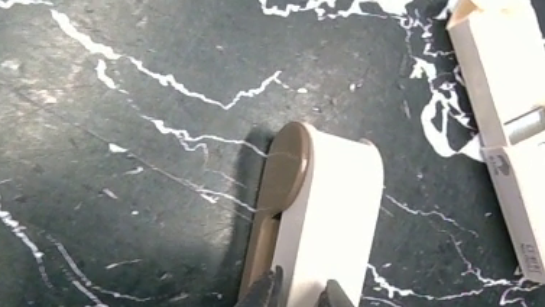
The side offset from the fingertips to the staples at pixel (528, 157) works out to 0.077m to the right.
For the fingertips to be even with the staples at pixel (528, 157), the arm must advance 0.060m.
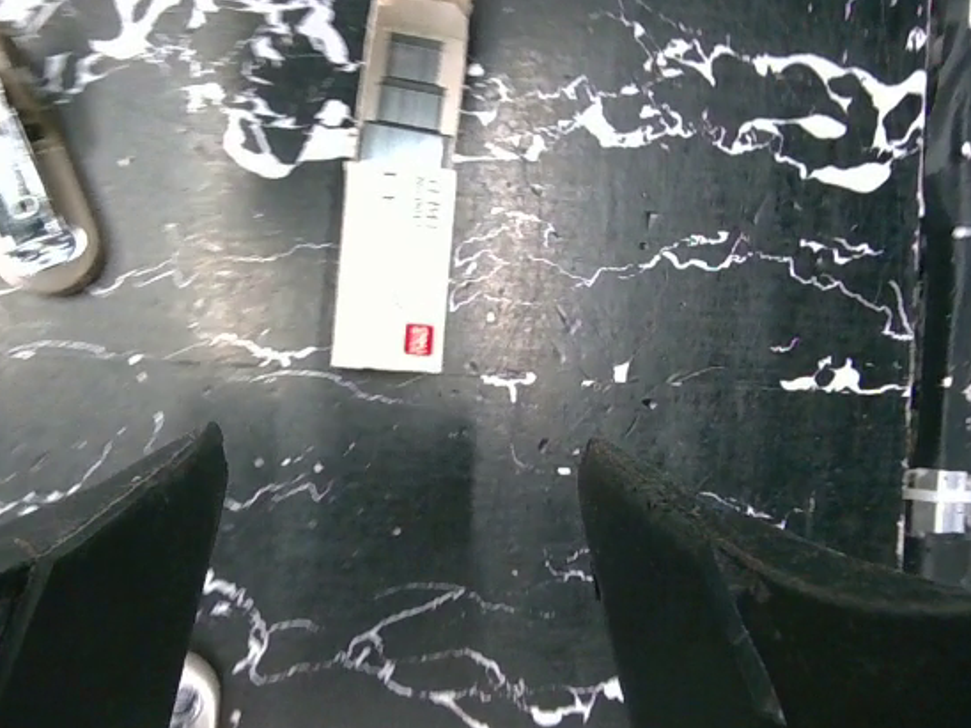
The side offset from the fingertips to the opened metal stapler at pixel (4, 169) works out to 0.099m to the left.
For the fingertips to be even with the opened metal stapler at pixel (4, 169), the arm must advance 0.066m.
